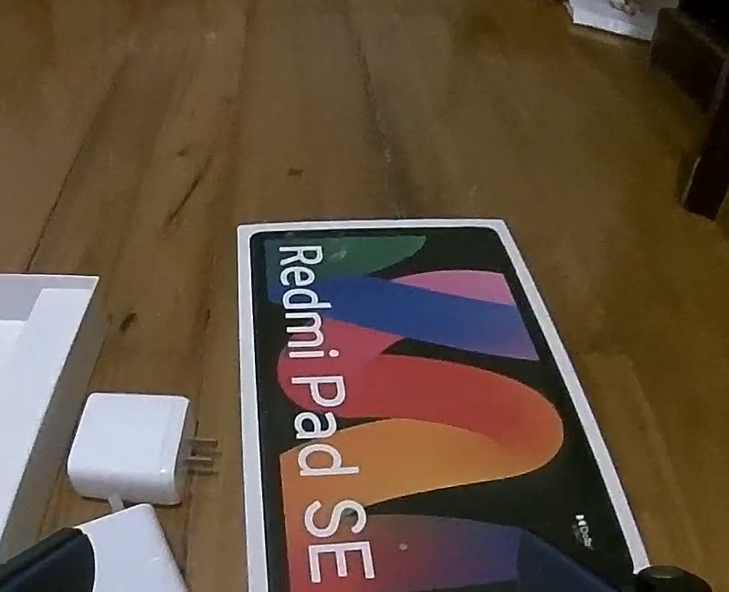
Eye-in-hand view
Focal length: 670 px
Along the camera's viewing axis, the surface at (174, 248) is 46.2 centimeters out.
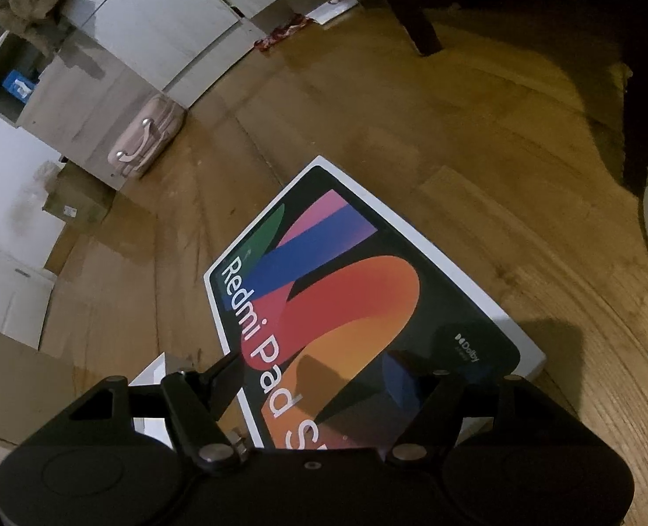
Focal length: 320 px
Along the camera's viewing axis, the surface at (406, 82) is 36.3 centimeters out.
